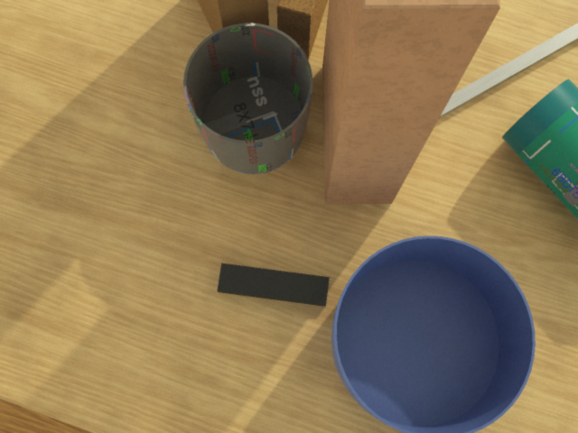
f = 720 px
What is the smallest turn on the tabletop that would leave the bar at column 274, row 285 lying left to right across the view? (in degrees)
About 8°.
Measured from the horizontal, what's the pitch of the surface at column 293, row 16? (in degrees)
About 89°.
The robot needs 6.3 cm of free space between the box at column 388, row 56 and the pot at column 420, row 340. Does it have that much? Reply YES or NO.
NO.
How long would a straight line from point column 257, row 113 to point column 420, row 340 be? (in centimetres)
About 17.7 cm.
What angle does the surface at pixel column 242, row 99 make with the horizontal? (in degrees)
About 0°.
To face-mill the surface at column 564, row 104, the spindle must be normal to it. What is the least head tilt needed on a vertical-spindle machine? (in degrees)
About 3°.
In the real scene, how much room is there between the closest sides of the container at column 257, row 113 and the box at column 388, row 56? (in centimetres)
About 0.9 cm.
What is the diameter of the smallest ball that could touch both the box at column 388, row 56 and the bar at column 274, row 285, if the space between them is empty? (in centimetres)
About 4.7 cm.
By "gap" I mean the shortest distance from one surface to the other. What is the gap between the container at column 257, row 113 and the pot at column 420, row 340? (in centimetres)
About 8.3 cm.
